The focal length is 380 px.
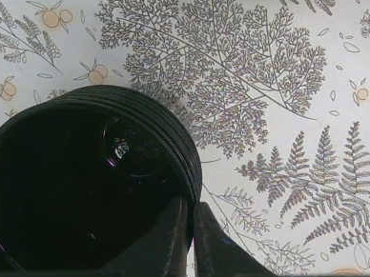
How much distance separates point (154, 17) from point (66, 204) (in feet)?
0.440

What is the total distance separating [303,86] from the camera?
25.3 cm

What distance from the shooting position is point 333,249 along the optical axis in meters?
0.285

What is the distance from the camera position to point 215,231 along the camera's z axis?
0.343 feet

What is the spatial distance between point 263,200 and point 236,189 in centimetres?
2.3

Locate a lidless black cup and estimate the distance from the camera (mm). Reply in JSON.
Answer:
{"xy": [82, 185], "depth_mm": 207}

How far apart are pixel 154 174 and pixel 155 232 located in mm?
127

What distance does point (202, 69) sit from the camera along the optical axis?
257mm

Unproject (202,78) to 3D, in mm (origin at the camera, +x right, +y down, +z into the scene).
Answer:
(12, -41, 259)

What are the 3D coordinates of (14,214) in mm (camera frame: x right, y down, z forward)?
(-75, 34, 165)

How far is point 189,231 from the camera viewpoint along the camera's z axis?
0.106 metres

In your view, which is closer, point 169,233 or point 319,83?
point 169,233

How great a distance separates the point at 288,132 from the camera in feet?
0.862

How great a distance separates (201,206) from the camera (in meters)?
0.133

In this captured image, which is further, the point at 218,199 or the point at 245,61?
the point at 218,199

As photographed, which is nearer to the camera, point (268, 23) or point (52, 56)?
point (268, 23)

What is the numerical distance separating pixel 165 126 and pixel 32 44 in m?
0.149

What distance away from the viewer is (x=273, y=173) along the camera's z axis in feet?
0.894
